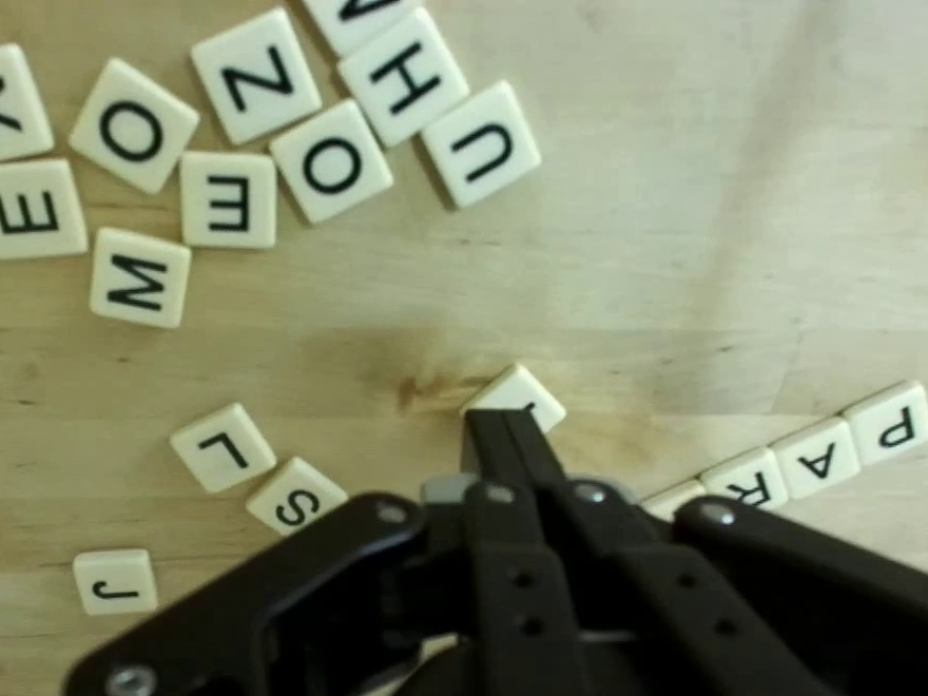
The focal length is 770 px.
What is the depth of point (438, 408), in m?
0.186
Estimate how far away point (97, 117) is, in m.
0.144
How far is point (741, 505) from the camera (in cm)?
12.1
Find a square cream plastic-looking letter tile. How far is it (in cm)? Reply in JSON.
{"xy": [225, 451], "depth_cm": 18.2}
